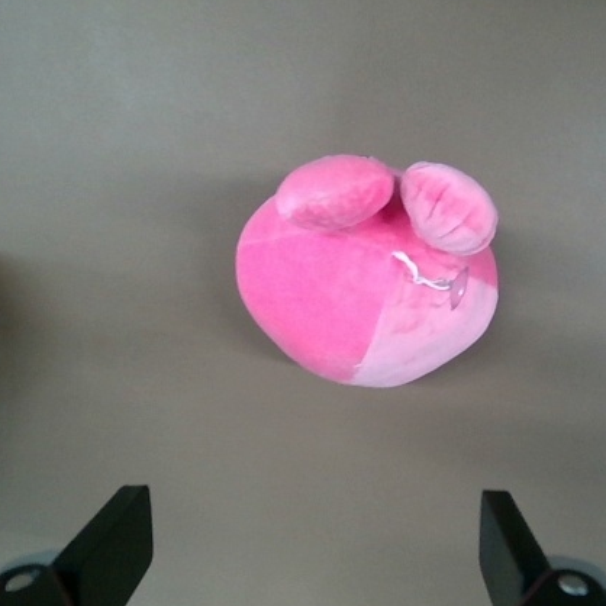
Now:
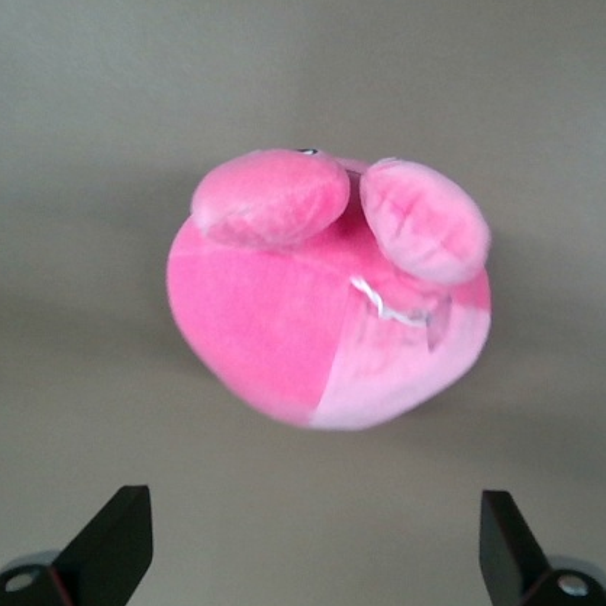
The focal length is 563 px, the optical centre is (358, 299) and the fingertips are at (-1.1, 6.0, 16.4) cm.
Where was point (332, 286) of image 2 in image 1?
[377, 259]
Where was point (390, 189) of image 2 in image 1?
[425, 182]
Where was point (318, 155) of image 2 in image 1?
[371, 159]
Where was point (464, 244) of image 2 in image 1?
[480, 222]
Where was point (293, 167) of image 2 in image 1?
[357, 166]
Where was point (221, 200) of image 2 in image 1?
[304, 191]
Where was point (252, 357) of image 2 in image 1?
[313, 318]
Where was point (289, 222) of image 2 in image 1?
[353, 207]
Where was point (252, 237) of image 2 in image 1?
[326, 217]
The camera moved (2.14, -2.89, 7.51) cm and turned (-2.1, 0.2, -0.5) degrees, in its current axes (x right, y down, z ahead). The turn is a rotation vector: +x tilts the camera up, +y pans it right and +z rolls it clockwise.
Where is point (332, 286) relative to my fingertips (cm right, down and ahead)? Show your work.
In image 1: (377, 259)
Lens distortion: small
Without the rotation = (377, 259) rotated by (2.1, -0.2, 0.5) degrees = (376, 238)
Disparity in y = 238 - 286 = -48 px
Pixels from centre = 238 - 299 = -61 px
Depth = (focal length * move down - pixels from centre * move ahead) / disparity = (563 * (-2.89) - (-61) * 7.51) / (-48) = (-1627.07 - (-458.11)) / (-48) = -1168.96 / (-48) = 24.4 cm
Right of the camera = (x - centre x) * depth / focal length = (332 - 358) * 24.4 / 563 = -1.1 cm
Down from the camera = (y - centre y) * depth / focal length = (286 - 299) * 24.4 / 563 = -0.6 cm
From the fingertips = (right, down, depth) - fingertips = (-1.1, -0.6, 24.4) - (-1.1, 6.0, 16.4) = (0.0, -6.6, 8.0) cm
If I closed now, would that point be between the fingertips? no
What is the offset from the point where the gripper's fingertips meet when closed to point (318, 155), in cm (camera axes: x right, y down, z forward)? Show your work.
In image 1: (371, 159)
Lens distortion: small
Without the rotation = (371, 159) rotated by (2.1, -0.2, 0.5) degrees = (370, 137)
Disparity in x = 370 - 318 = 52 px
Pixels from centre = 370 - 358 = 12 px
Depth = (focal length * move right - pixels from centre * move ahead) / disparity = (563 * 2.14 - 12 * 7.51) / 52 = (1204.82 - 90.12) / 52 = 1114.7 / 52 = 21.4 cm
Right of the camera = (x - centre x) * depth / focal length = (318 - 358) * 21.4 / 563 = -1.5 cm
Down from the camera = (y - centre y) * depth / focal length = (155 - 299) * 21.4 / 563 = -5.5 cm
From the fingertips = (right, down, depth) - fingertips = (-1.5, -5.5, 21.4) - (-1.1, 6.0, 16.4) = (-0.4, -11.5, 5.0) cm
If I closed now, would that point be between the fingertips? no
